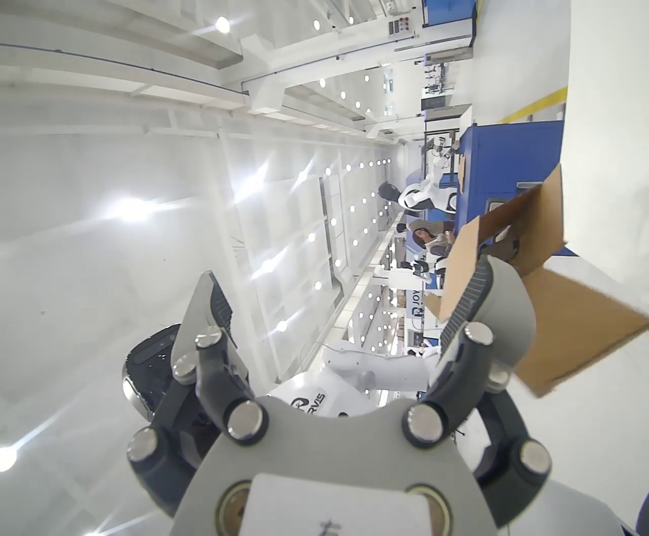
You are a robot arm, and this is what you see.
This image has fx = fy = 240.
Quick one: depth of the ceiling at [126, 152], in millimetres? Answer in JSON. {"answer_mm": 3286}
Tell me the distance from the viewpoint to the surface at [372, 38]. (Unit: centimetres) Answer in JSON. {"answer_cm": 438.4}
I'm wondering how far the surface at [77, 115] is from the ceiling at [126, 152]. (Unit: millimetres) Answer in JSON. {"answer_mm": 688}
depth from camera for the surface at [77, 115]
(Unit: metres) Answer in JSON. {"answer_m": 2.848}
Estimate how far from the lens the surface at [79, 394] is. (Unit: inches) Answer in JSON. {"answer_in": 107.9}
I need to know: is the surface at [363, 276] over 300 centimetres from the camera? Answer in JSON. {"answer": true}
